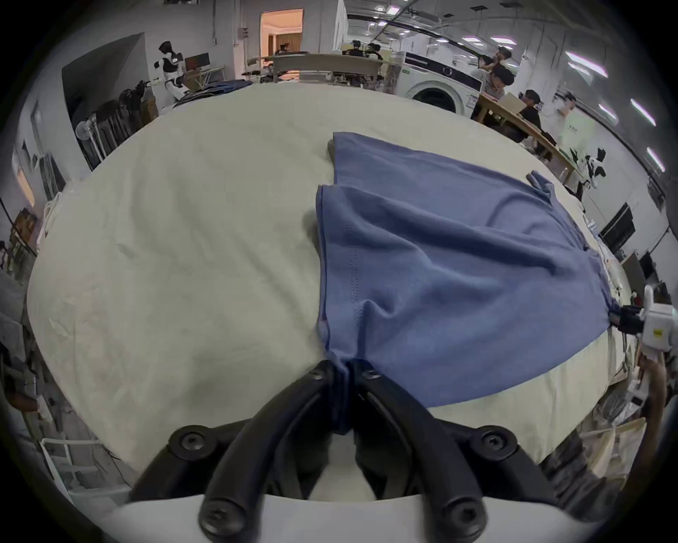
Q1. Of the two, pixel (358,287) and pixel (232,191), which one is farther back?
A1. Pixel (232,191)

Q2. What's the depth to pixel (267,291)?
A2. 129 mm

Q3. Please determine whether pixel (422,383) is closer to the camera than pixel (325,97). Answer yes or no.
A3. Yes

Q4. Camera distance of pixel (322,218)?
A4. 131 mm

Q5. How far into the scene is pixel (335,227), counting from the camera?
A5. 131 mm

